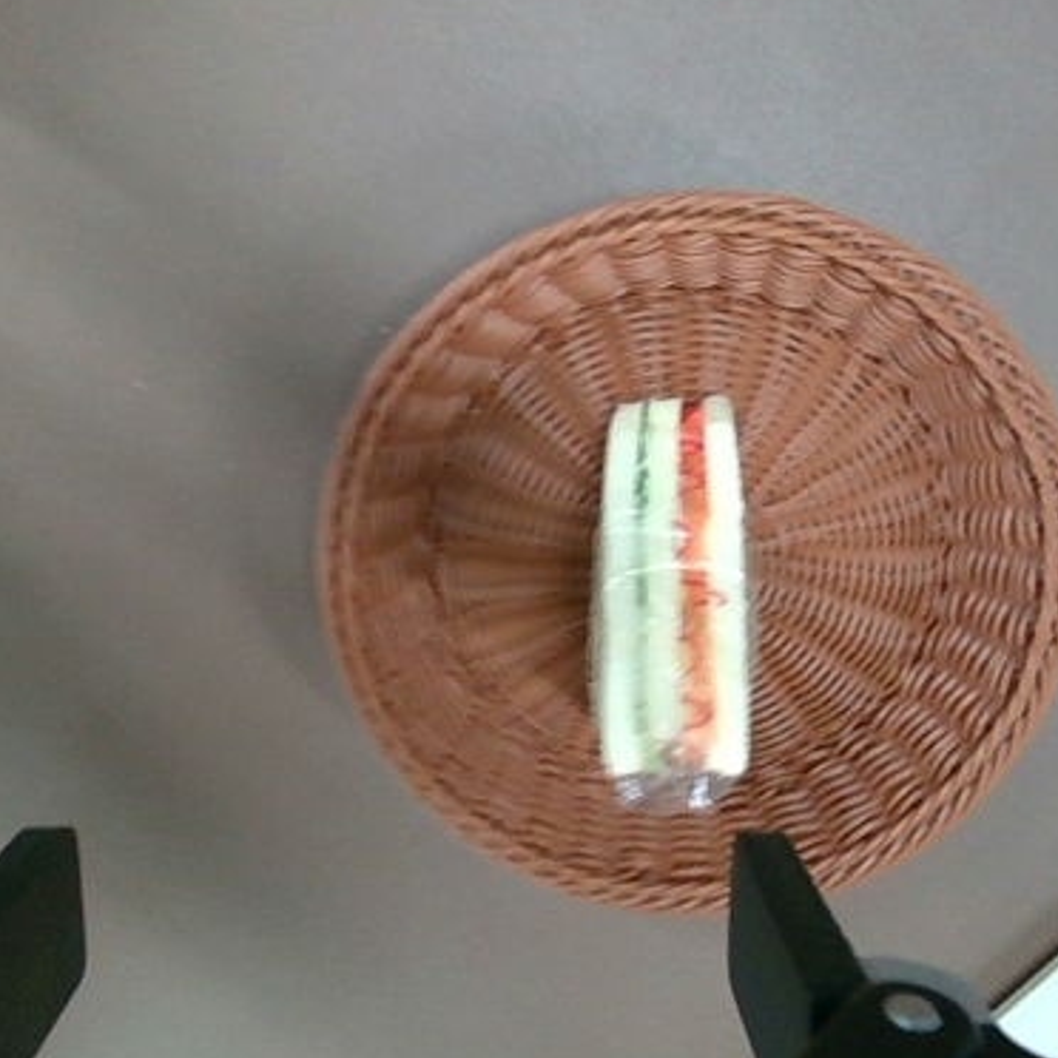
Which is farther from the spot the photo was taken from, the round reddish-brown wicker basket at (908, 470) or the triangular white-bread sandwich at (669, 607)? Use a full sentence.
For the round reddish-brown wicker basket at (908, 470) versus the triangular white-bread sandwich at (669, 607), the deeper object is the round reddish-brown wicker basket.
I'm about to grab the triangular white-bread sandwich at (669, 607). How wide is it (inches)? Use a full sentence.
The real-world width of the triangular white-bread sandwich at (669, 607) is close to 2.1 in.
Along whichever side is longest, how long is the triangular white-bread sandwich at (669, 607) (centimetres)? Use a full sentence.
The span of the triangular white-bread sandwich at (669, 607) along its longest direction is 15.5 cm.
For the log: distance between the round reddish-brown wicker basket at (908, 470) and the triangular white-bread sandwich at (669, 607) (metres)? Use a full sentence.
distance from the round reddish-brown wicker basket at (908, 470) to the triangular white-bread sandwich at (669, 607) is roughly 0.133 m
